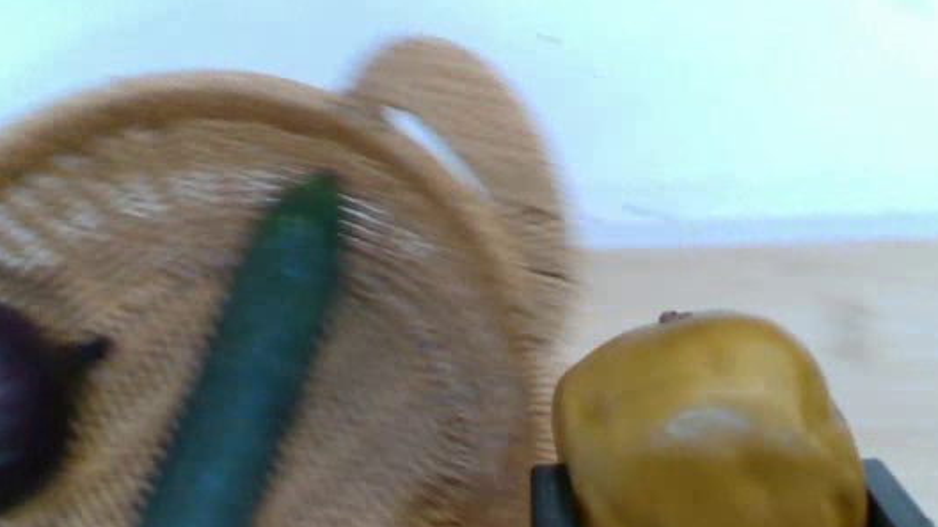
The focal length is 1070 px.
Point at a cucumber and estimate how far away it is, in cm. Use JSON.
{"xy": [242, 403], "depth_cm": 36.4}
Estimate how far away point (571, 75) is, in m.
0.43
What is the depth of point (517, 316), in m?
0.32
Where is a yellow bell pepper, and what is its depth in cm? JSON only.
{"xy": [707, 448], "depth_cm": 15.6}
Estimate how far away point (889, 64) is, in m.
0.41
